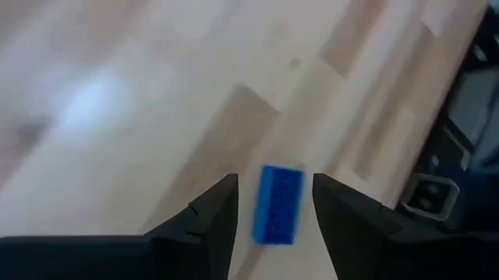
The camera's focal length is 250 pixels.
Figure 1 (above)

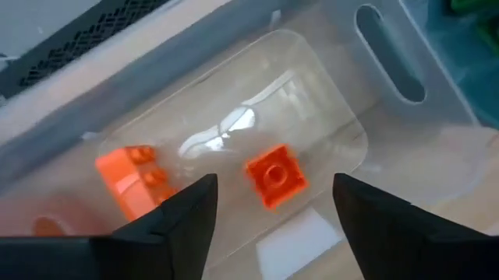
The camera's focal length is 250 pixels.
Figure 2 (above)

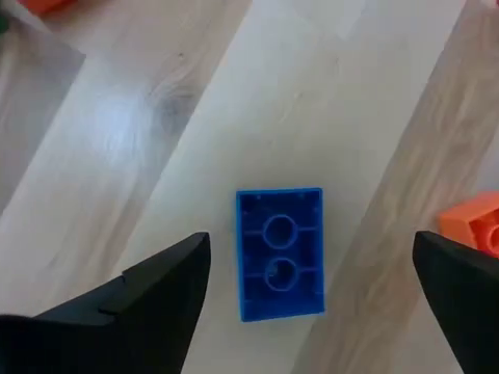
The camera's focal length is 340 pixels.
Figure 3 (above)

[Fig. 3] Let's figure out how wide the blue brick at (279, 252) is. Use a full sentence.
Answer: The estimated width of the blue brick at (279, 252) is 33 millimeters.
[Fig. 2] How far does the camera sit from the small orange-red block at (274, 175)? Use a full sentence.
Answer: The image puts the small orange-red block at (274, 175) at a depth of 160 millimeters.
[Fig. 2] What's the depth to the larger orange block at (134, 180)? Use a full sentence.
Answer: The larger orange block at (134, 180) is at a depth of 147 millimeters.
